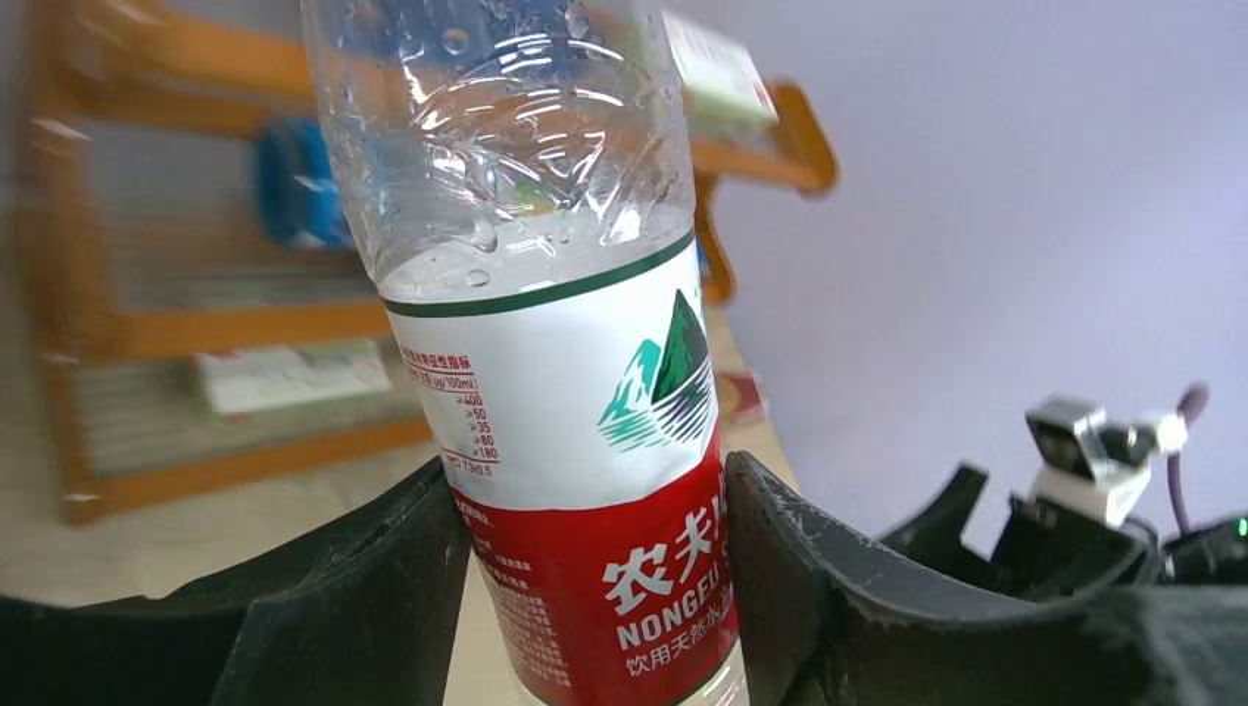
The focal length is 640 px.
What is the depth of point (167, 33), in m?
0.185
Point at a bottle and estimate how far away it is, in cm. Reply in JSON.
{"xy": [501, 103], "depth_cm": 9.2}
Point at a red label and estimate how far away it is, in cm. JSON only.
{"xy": [608, 574], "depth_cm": 11.3}
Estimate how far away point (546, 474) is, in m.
0.105
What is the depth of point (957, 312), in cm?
74.4
